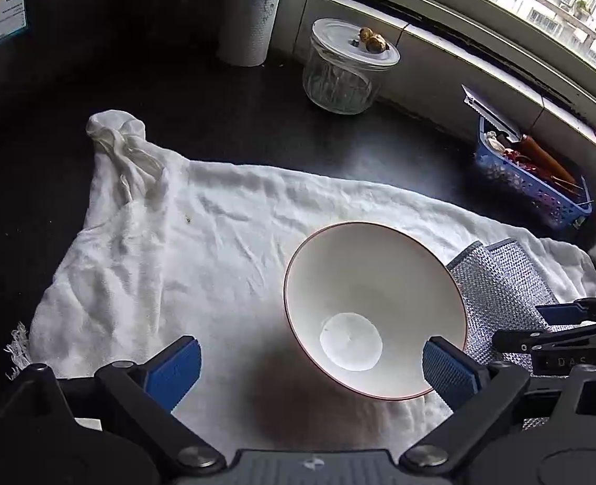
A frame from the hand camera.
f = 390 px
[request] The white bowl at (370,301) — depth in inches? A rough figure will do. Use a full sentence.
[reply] The depth of the white bowl at (370,301) is 10in.
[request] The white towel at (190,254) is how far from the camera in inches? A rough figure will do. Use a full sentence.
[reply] As far as I can tell, the white towel at (190,254) is 11in from the camera.
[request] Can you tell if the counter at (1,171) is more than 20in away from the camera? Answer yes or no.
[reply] no
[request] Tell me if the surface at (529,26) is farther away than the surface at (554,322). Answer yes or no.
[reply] yes
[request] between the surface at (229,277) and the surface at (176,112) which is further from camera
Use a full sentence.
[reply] As for the surface at (229,277) and the surface at (176,112), the farther away is the surface at (176,112).
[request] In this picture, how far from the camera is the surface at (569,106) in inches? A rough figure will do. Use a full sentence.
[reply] The range from the camera to the surface at (569,106) is 17in.
